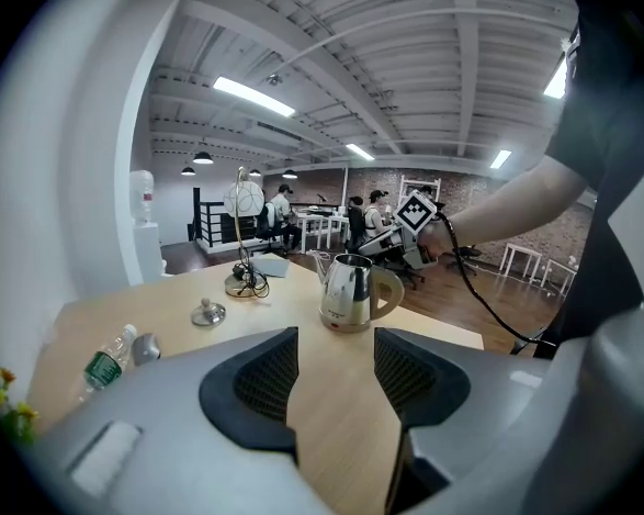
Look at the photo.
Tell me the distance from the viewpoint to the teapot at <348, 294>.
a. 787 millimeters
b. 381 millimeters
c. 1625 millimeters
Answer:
b
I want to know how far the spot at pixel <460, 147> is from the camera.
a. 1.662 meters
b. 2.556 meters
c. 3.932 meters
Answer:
b
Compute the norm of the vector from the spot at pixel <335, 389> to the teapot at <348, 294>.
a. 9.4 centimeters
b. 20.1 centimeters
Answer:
b
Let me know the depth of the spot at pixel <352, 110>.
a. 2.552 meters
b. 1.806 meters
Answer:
a
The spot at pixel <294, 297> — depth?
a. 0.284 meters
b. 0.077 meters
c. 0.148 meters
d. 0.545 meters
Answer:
d
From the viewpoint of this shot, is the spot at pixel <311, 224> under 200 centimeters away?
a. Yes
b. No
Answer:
b
